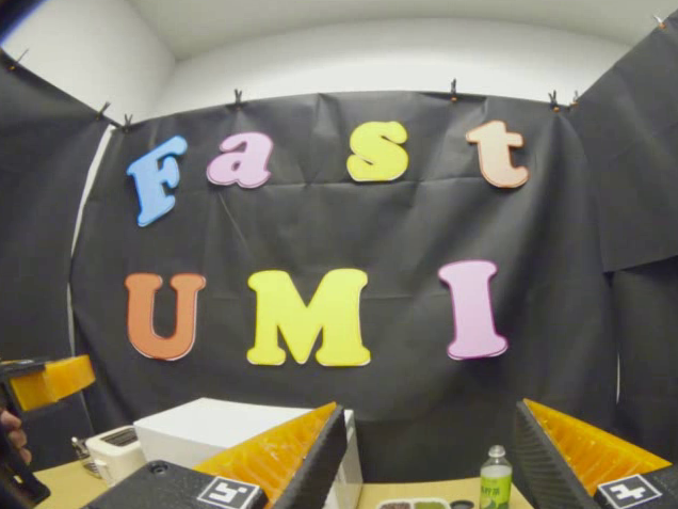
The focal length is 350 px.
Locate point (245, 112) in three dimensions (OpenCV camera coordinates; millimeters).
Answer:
(-362, -572, 1106)

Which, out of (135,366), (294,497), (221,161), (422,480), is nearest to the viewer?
(294,497)

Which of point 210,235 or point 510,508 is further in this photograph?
point 210,235

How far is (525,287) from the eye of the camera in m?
0.799

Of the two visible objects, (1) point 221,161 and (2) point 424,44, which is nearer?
(1) point 221,161

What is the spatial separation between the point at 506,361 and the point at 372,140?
83.7cm

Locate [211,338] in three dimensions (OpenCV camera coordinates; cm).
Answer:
(-37.2, 25.8, 89.6)

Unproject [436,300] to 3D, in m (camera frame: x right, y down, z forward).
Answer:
(0.249, 0.134, 0.844)

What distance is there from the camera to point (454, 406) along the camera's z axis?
753 mm

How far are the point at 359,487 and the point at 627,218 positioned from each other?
3.399 feet

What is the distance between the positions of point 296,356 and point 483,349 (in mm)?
486

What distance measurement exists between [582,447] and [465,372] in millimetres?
780

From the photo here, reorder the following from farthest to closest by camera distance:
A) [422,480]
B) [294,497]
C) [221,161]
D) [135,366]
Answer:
[221,161] → [135,366] → [422,480] → [294,497]

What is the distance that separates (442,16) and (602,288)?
2063 mm

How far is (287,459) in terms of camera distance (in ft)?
0.328

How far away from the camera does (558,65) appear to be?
136.8 centimetres

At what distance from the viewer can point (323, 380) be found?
83.7cm

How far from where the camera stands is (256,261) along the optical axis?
3.149 ft

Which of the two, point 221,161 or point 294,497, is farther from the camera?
point 221,161

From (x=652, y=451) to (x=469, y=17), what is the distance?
8.580 ft

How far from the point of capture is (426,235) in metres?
0.895

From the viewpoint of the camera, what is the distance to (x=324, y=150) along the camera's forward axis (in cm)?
103.2

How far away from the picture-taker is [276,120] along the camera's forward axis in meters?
1.091
